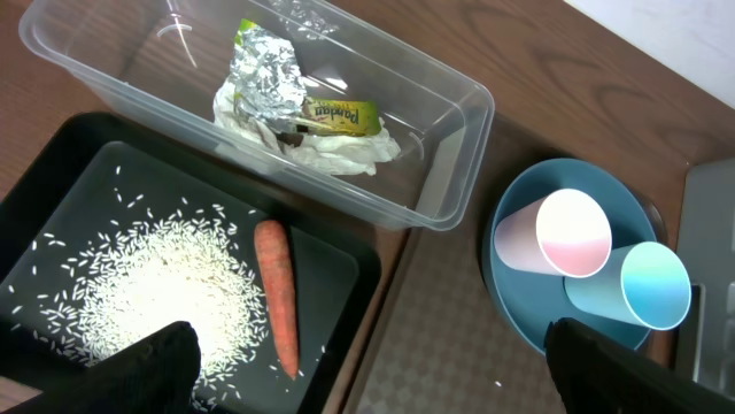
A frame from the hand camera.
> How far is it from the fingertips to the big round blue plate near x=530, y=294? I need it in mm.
342 millimeters.
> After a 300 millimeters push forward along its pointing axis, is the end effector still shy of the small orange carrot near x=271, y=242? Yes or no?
No.
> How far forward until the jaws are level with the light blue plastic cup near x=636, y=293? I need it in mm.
216 millimeters.
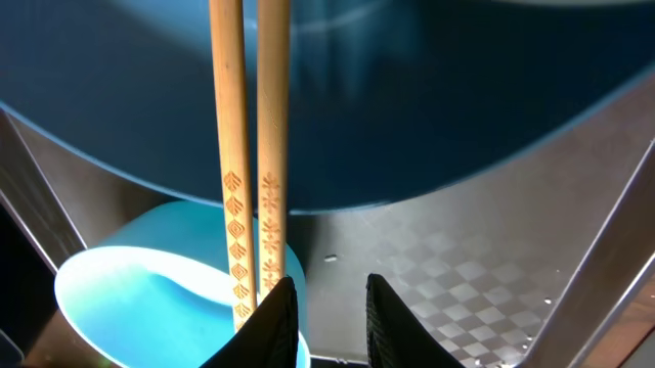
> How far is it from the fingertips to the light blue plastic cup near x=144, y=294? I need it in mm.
146 millimeters.
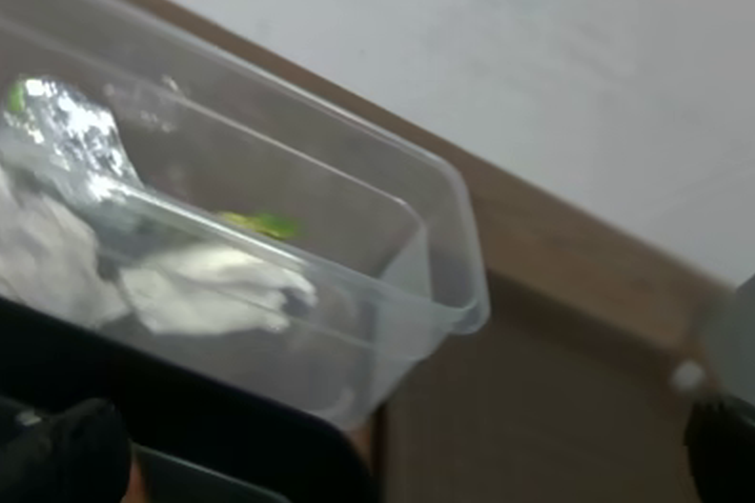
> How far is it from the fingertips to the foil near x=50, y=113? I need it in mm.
279 millimeters.
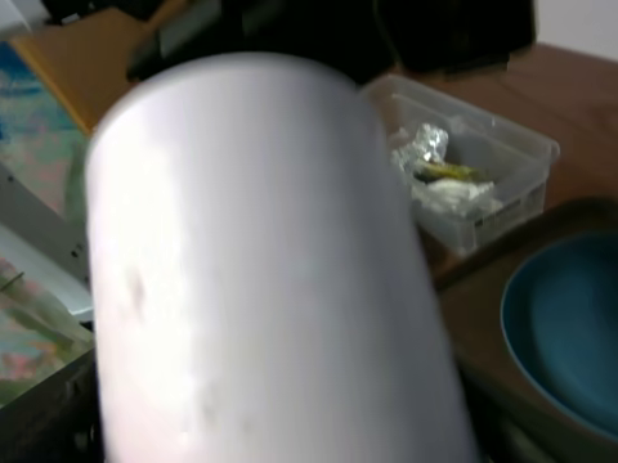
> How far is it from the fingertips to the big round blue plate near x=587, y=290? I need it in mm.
437 millimeters.
